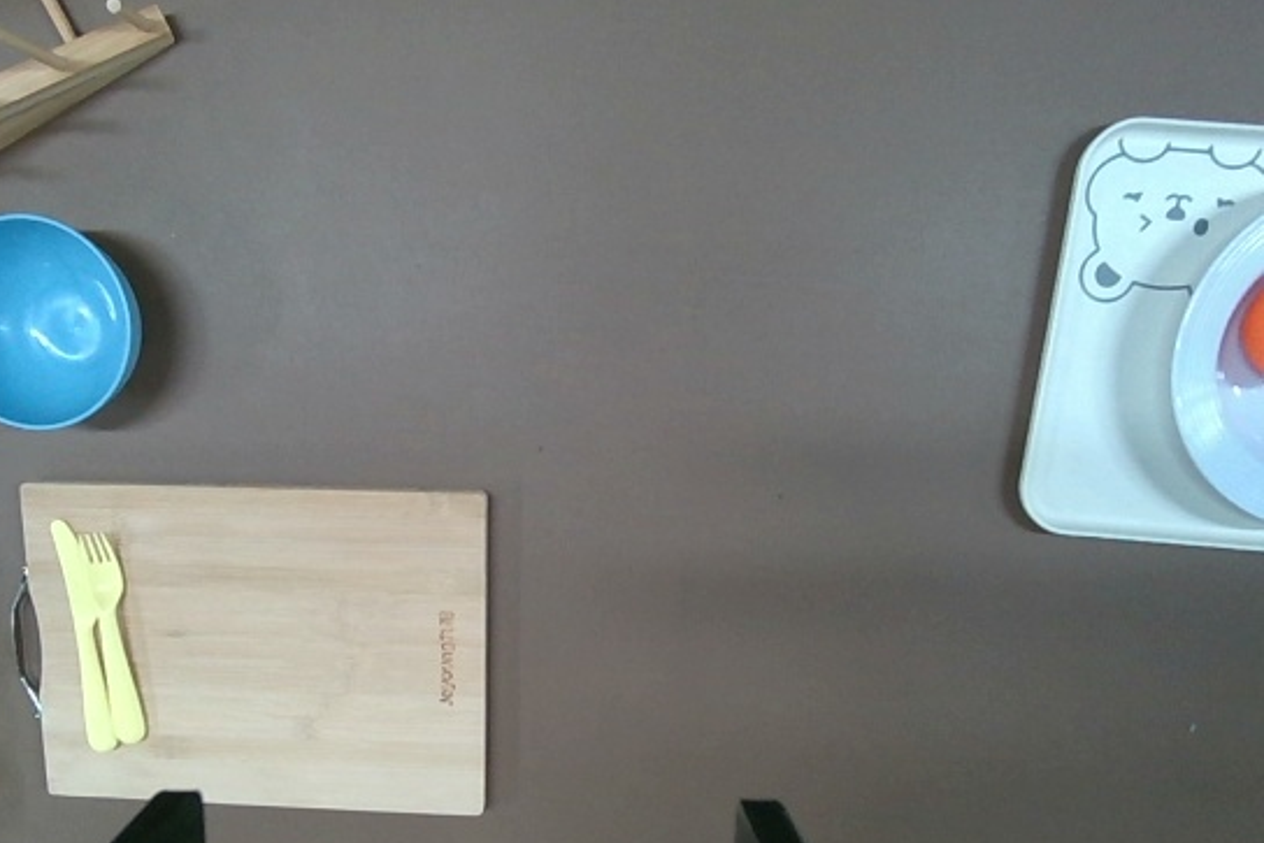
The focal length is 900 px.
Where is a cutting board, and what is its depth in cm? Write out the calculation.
Position in the image: (305, 621)
Opposite edges: (41, 643), (485, 653)
Span in pixels = √((485 − 41)² + (653 − 643)²) = 444 px
True span ≈ 32.5 cm
Distance = focal length × true span ÷ span in pixels = 900 × 32.5 ÷ 444 = 65.9 cm
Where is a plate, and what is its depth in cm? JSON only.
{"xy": [1214, 382], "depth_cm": 58.8}
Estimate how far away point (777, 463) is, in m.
0.615
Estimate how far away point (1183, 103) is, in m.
0.562
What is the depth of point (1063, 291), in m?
0.583
